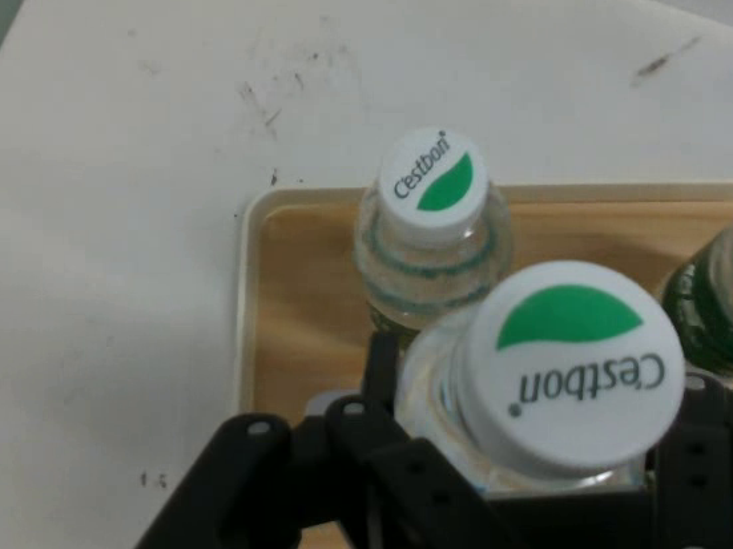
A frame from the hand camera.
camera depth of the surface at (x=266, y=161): 0.439m.
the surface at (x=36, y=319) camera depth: 0.421m.
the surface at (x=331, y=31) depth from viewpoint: 0.458m.
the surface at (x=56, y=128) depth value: 0.449m.
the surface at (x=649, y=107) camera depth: 0.439m.
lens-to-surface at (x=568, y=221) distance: 0.419m.
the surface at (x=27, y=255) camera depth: 0.431m.
